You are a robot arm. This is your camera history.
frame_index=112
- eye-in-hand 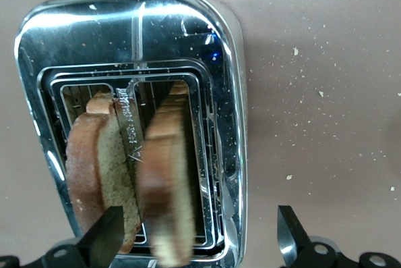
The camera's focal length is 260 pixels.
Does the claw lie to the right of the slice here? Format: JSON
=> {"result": true}
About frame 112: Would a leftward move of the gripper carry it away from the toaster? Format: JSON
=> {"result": false}
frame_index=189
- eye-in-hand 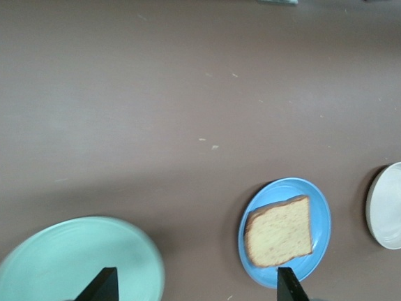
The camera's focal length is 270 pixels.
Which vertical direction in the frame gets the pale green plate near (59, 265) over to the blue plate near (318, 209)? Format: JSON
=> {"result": "up"}
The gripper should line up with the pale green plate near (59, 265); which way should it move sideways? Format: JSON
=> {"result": "left"}
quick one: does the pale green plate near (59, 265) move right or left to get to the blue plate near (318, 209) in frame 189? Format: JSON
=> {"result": "right"}
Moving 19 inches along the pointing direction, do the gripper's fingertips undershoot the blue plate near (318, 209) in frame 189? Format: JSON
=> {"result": false}
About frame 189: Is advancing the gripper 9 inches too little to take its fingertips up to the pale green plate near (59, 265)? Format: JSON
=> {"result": false}
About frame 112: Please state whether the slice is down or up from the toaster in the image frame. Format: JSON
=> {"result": "down"}
